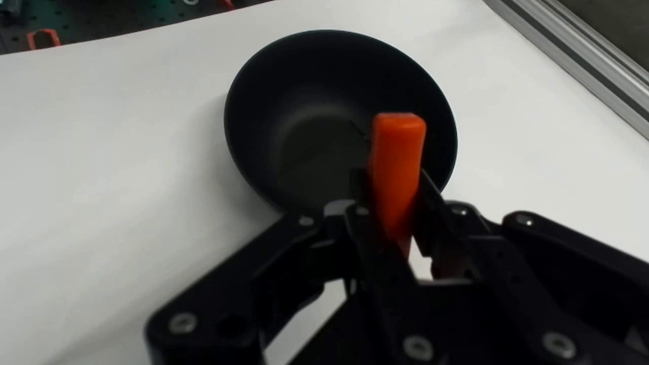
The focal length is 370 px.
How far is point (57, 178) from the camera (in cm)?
31.1
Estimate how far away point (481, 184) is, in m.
0.390
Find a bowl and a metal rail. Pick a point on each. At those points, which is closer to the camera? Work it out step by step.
Bowl: at (309, 151), depth: about 35.2 cm
Metal rail: at (583, 56), depth: about 50.5 cm
Comparison: 35.2 < 50.5
Closer: bowl
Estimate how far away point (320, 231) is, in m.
0.121
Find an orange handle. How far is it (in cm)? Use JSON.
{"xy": [398, 151], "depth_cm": 13.8}
